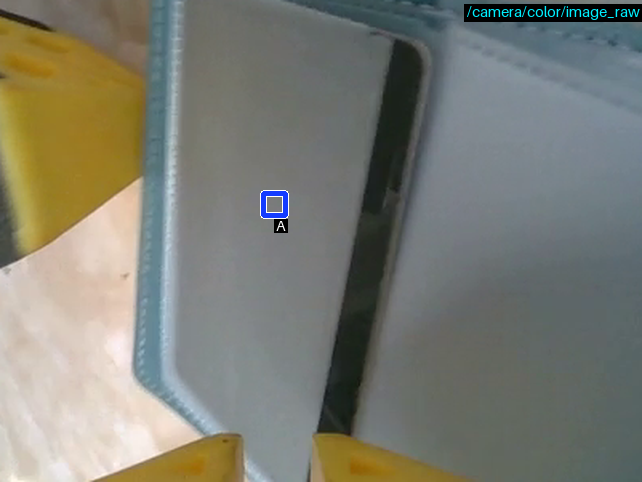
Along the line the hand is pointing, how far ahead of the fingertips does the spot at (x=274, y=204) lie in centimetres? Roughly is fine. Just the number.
4
